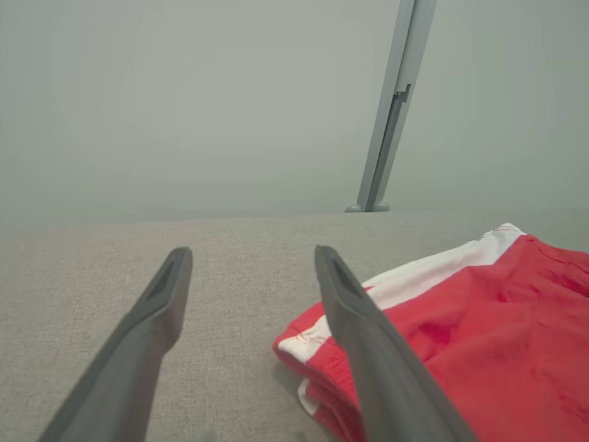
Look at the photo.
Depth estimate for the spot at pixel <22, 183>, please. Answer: Estimated at 530 mm.
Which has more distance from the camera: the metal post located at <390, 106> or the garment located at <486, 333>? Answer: The metal post is farther.
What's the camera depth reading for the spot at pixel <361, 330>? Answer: Roughly 75 mm from the viewpoint.
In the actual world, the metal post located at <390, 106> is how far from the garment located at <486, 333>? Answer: Looks like 572 mm.
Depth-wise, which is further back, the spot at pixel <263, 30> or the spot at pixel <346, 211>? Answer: It would be the spot at pixel <346, 211>.
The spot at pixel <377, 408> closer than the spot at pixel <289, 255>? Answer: yes
